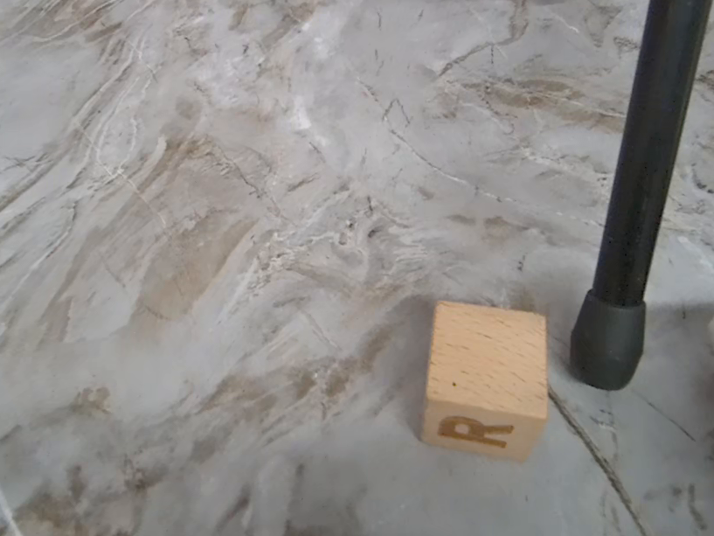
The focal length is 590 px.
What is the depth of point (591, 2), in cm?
28.3
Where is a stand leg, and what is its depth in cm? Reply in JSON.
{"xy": [607, 341], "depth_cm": 16.1}
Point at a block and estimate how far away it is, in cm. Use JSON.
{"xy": [485, 393], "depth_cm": 15.1}
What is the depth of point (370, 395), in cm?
18.5
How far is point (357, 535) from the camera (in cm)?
16.3
